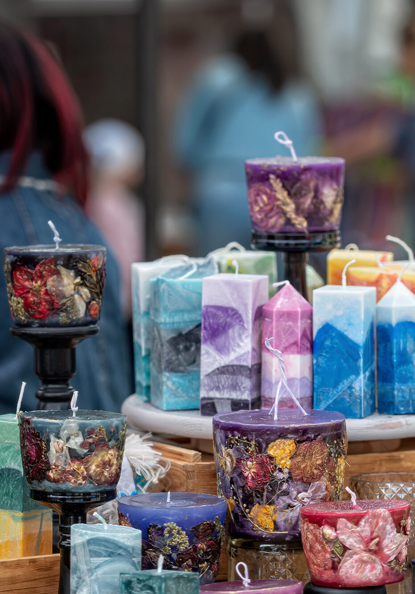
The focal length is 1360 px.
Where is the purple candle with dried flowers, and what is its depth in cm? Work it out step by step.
Location: (277, 468)
Edge pixels: (227, 514), (339, 413)
Apparent size = sqrt((339 - 227)^2 + (514 - 413)^2) = 151 px
Real size ≈ 12.8 cm
Distance from the camera = focal length * real size / apparent size = 1360 * 12.8 / 151 = 115.3 cm
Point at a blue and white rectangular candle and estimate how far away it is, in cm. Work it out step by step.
Location: (343, 350)
Edge pixels: (343, 287), (346, 416)
Apparent size = sqrt((346 - 343)^2 + (416 - 287)^2) = 129 px
Real size ≈ 12.3 cm
Distance from the camera = focal length * real size / apparent size = 1360 * 12.3 / 129 = 129.7 cm
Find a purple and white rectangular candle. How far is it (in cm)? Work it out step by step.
Location: (232, 341)
Edge pixels: (226, 412), (237, 274)
Apparent size = sqrt((237 - 226)^2 + (412 - 274)^2) = 138 px
Real size ≈ 13.2 cm
Distance from the camera = focal length * real size / apparent size = 1360 * 13.2 / 138 = 130.1 cm
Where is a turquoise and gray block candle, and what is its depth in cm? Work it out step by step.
Location: (177, 335)
Edge pixels: (170, 410), (184, 265)
Apparent size = sqrt((184 - 170)^2 + (410 - 265)^2) = 146 px
Real size ≈ 14.4 cm
Distance from the camera = focal length * real size / apparent size = 1360 * 14.4 / 146 = 134.1 cm
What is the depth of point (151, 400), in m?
1.406
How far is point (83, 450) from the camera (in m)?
1.105
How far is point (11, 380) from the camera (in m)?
1.781
